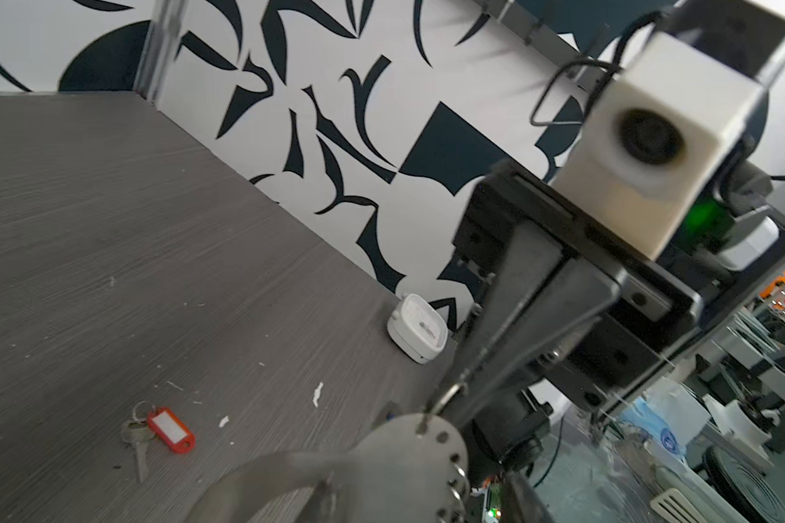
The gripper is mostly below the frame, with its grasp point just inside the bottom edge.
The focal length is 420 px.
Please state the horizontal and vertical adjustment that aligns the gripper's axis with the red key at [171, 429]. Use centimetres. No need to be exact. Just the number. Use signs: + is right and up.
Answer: -22, -20
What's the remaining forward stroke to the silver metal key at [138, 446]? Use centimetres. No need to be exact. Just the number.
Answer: 19
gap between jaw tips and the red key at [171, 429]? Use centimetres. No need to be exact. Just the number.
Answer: 37
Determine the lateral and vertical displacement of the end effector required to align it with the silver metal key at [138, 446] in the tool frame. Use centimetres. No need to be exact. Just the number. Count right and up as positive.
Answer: -23, -20
